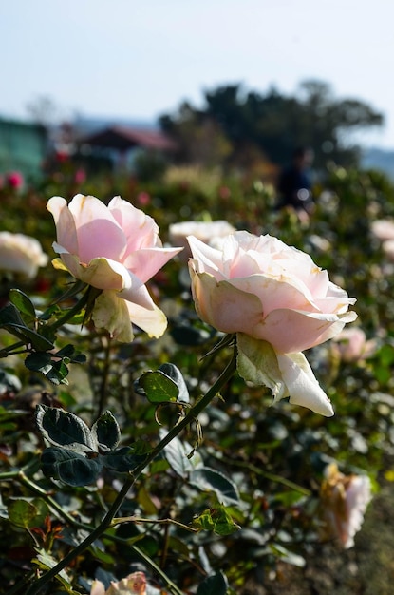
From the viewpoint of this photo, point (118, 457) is 0.692 m away.
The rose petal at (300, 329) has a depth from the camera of 0.685 m.
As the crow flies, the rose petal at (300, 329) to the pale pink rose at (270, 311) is 0.020 m.
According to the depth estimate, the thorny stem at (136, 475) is 0.687 m from the camera.
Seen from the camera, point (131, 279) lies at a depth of 0.700 m.
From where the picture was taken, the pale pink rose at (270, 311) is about 0.686 m away.
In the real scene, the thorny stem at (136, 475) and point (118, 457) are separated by 0.016 m, point to point.
